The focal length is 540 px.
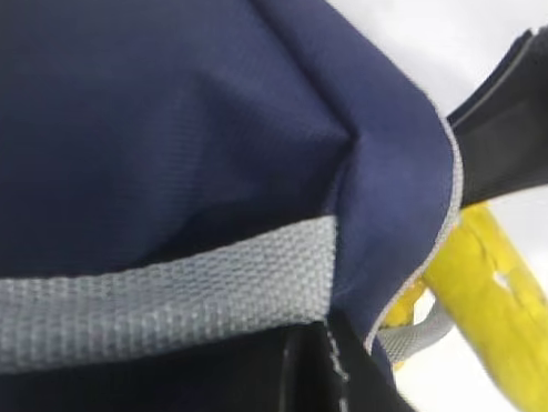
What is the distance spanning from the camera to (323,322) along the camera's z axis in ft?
0.349

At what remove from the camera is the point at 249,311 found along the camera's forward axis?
103 millimetres

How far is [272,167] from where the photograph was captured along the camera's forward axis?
0.121 m

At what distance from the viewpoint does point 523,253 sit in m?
0.432

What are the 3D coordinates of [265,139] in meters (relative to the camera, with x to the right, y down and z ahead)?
(-0.002, -0.015, 0.121)

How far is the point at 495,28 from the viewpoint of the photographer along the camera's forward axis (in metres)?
0.541

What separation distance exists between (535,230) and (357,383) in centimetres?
41.7

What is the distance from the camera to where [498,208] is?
441 mm

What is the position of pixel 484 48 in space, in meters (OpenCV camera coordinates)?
(0.203, -0.152, 0.521)

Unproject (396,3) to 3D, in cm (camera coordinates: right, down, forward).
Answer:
(11.2, -18.4, 49.6)

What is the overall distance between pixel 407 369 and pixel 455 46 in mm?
308

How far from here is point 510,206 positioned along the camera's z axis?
0.448 m

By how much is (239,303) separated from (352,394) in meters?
0.029

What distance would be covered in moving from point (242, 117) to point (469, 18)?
1.589 ft

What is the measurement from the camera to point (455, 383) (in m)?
0.362

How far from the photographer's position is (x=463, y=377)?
1.200 feet
